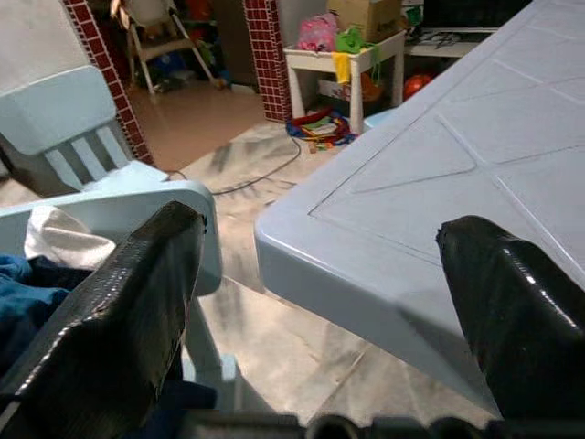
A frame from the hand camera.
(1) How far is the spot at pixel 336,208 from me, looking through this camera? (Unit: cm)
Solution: Close to 22 centimetres.
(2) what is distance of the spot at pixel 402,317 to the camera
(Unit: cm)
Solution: The depth is 17 centimetres.
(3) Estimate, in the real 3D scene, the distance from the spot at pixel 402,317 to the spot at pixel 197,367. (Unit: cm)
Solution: I get 59 centimetres.
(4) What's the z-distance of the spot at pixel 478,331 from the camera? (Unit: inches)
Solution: About 3 inches.
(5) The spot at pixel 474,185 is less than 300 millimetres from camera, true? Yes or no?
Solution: Yes.
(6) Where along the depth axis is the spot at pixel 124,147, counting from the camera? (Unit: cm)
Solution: Looks like 144 centimetres.
